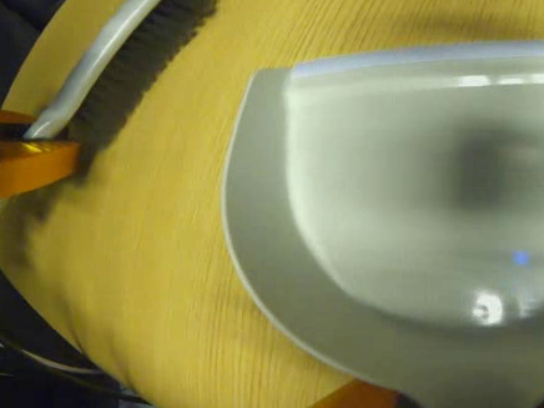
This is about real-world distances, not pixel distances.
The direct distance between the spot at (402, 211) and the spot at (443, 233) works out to 0.8 in.
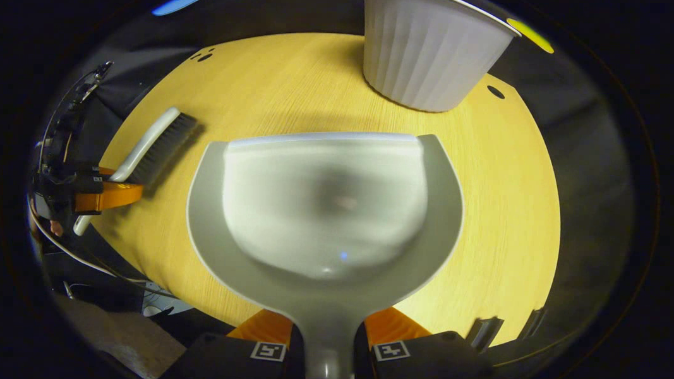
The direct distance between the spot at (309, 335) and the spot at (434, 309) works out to 7.3 in.
